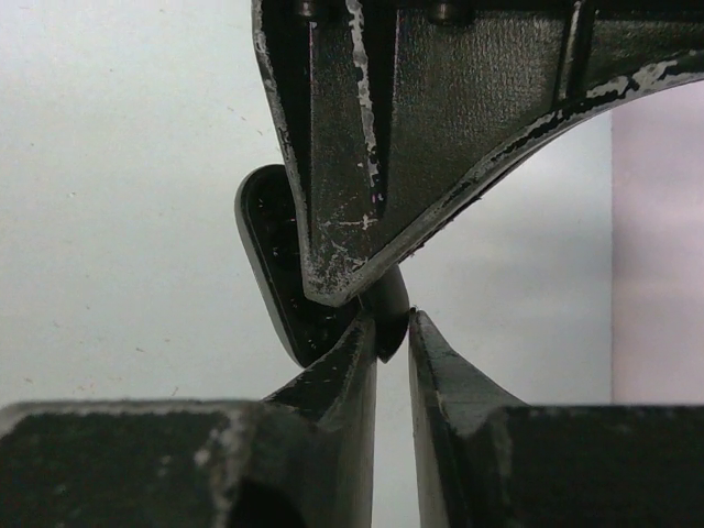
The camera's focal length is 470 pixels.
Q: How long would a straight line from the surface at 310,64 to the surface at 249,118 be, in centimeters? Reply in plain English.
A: The direct distance between the surface at 310,64 and the surface at 249,118 works out to 28.2 centimeters.
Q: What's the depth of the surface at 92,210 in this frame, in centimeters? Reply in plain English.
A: From the lens, the surface at 92,210 is about 32.6 centimeters away.
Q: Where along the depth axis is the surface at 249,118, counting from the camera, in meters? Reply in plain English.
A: The camera sees the surface at 249,118 at a depth of 0.370 meters.
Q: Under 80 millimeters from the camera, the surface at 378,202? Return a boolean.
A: false
